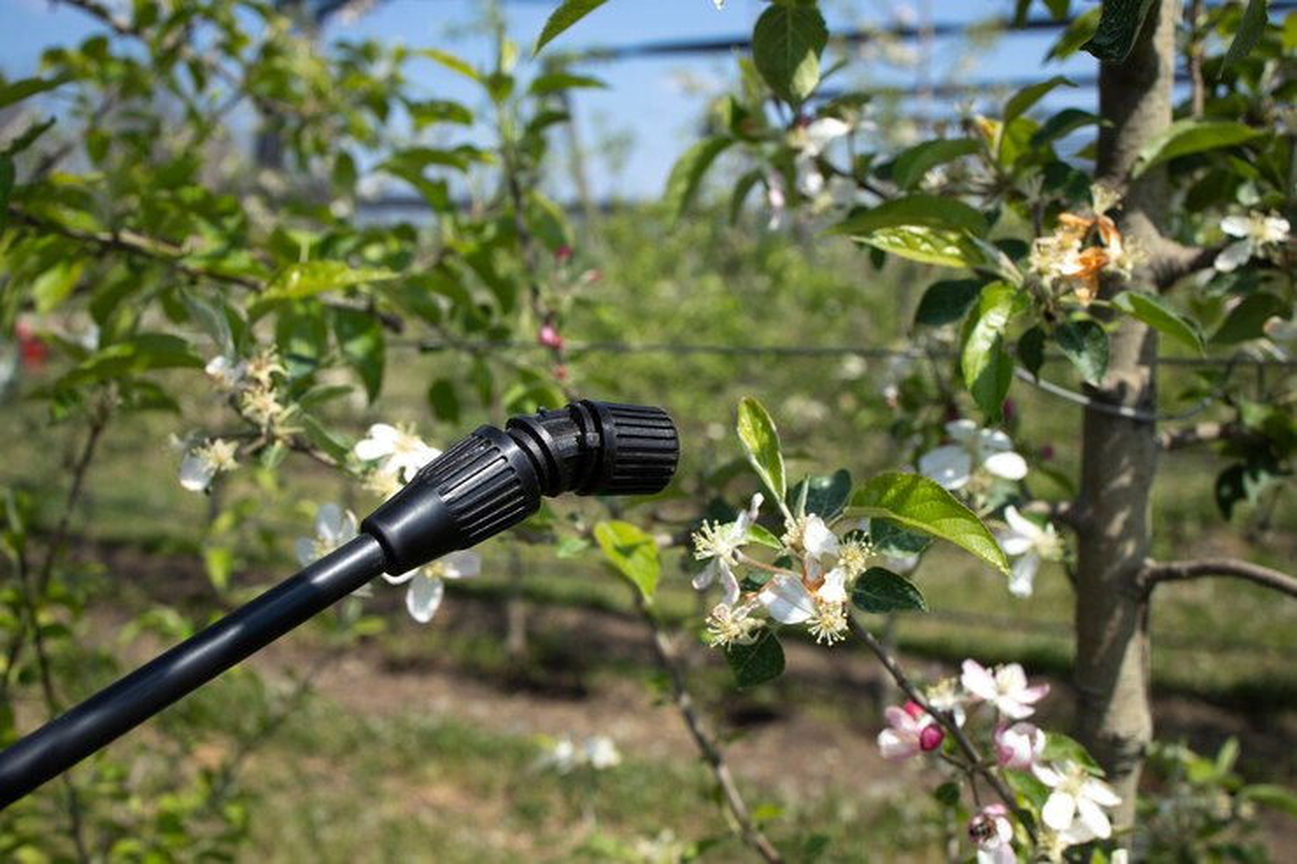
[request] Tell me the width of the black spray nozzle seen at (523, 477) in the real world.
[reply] 2.8 centimeters.
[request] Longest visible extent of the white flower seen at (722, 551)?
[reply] 3.5 centimeters.
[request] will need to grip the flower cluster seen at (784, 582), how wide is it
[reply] 5.7 centimeters.
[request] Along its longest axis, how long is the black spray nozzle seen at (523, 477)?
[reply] 9.9 centimeters.
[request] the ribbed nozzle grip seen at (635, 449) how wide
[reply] 2.8 centimeters.
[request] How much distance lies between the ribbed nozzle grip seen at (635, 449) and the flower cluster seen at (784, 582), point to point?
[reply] 6.8 centimeters.
